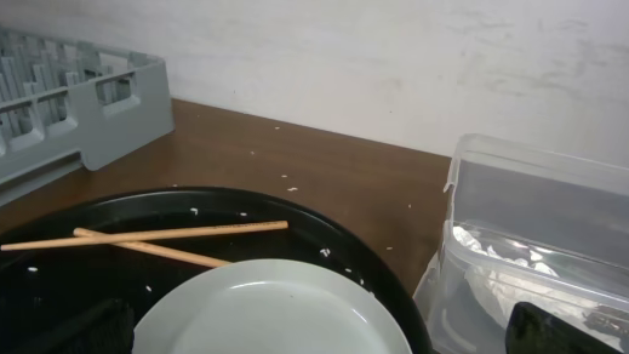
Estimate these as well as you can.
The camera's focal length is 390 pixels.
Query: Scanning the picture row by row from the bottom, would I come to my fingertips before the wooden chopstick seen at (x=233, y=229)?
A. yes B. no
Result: A
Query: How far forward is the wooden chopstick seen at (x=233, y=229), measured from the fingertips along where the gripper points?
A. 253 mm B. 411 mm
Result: A
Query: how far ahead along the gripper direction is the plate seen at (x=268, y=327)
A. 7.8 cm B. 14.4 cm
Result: B
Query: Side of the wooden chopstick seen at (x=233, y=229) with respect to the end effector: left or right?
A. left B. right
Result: A
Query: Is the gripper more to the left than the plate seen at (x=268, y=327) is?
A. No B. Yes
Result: A
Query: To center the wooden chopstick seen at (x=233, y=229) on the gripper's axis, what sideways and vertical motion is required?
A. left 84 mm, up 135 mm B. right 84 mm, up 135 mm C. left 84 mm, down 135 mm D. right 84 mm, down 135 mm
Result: C
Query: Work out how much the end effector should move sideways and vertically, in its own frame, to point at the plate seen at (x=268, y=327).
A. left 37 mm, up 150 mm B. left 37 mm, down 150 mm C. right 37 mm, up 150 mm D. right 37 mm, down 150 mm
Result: B
